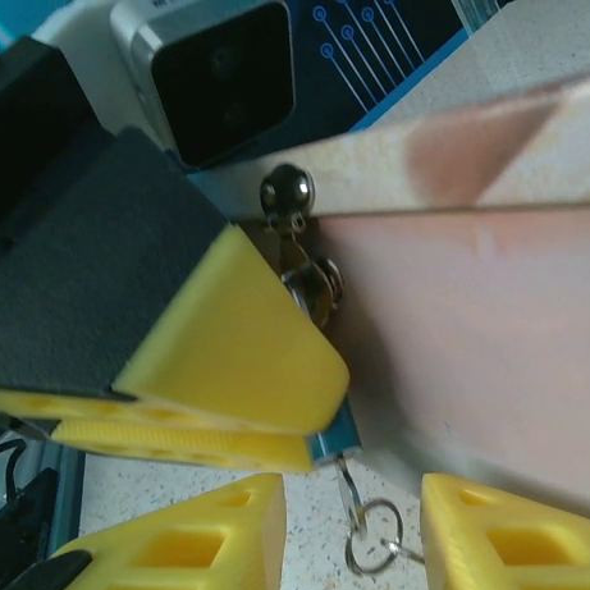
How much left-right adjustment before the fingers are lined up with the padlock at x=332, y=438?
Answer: 0.4 cm to the left
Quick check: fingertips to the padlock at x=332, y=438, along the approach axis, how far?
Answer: 1.0 cm
